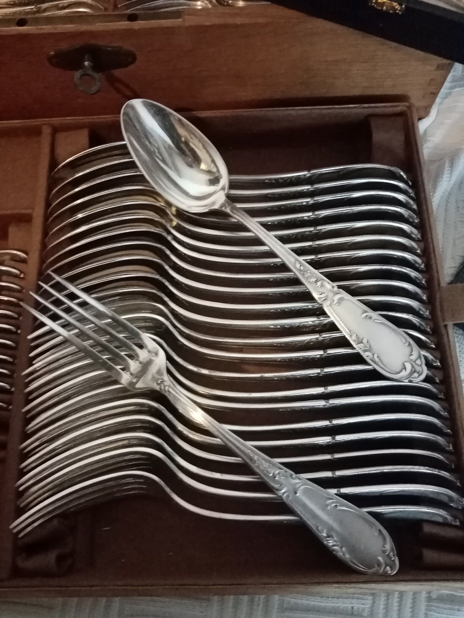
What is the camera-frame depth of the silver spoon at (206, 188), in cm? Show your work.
Edges: (123, 106), (403, 381)
True size across the line of sight ≈ 21.0 cm
Size in pixels = √((403 − 123)² + (381 − 106)²) = 392 px
Focal length ≈ 460 px
Distance from the camera = focal length × true size / size in pixels = 460 × 21.0 / 392 = 24.6 cm
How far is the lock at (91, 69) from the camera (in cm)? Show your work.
Edges: (46, 58), (136, 58)
True size across the line of sight ≈ 4.9 cm
Size in pixels = 136 − 46 = 90 px
Distance from the camera = focal length × true size / size in pixels = 460 × 4.9 / 90 = 25.0 cm
